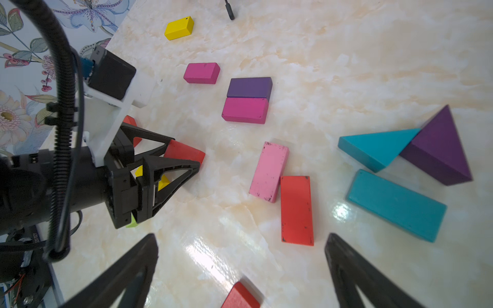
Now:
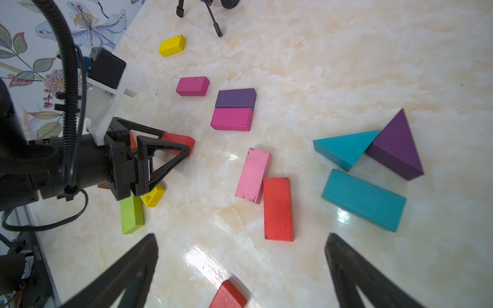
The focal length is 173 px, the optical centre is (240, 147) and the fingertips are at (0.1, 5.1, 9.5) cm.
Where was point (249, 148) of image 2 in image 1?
[265, 143]
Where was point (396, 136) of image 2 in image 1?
[440, 136]
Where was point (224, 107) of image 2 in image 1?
[236, 97]
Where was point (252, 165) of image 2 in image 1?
[268, 161]
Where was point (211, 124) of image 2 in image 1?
[222, 115]
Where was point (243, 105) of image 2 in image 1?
[258, 95]
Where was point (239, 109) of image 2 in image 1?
[253, 99]
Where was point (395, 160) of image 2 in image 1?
[437, 163]
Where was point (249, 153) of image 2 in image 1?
[264, 148]
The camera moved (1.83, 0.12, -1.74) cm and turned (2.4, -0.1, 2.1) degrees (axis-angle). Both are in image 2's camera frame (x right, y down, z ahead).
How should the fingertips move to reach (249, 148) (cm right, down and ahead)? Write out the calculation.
Match in image 1: (265, 143)
Lens distortion: small
Without the rotation = (265, 143) rotated by (-2.4, 0.1, -2.1) degrees = (265, 149)
Parallax in x = 265 - 249 = 16 px
Pixels from centre = 265 - 240 = 25 px
Depth = (focal length * move right - pixels from centre * move ahead) / parallax = (173 * 1.83 - 25 * (-1.74)) / 16 = (316.59 - (-43.5)) / 16 = 360.09 / 16 = 22.5 cm
Right of the camera = (x - centre x) * depth / focal length = (249 - 240) * 22.5 / 173 = 1.2 cm
Down from the camera = (y - centre y) * depth / focal length = (148 - 147) * 22.5 / 173 = 0.1 cm
Offset = (right, down, depth) - fingertips = (1.2, 0.1, 22.5) - (0.1, 5.1, 9.5) = (1.1, -5.0, 13.0) cm
Would closing now pinch that exact spot? no
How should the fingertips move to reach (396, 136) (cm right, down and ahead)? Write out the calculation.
Match in image 1: (440, 136)
Lens distortion: small
Without the rotation = (440, 136) rotated by (-2.4, 0.1, -2.1) degrees = (440, 136)
Parallax in x = 440 - 396 = 44 px
Pixels from centre = 440 - 240 = 200 px
Depth = (focal length * move right - pixels from centre * move ahead) / parallax = (173 * 1.83 - 200 * (-1.74)) / 44 = (316.59 - (-348)) / 44 = 664.59 / 44 = 15.1 cm
Right of the camera = (x - centre x) * depth / focal length = (396 - 240) * 15.1 / 173 = 13.6 cm
Down from the camera = (y - centre y) * depth / focal length = (136 - 147) * 15.1 / 173 = -1.0 cm
Offset = (right, down, depth) - fingertips = (13.6, -1.0, 15.1) - (0.1, 5.1, 9.5) = (13.5, -6.1, 5.6) cm
Would closing now pinch that exact spot? no
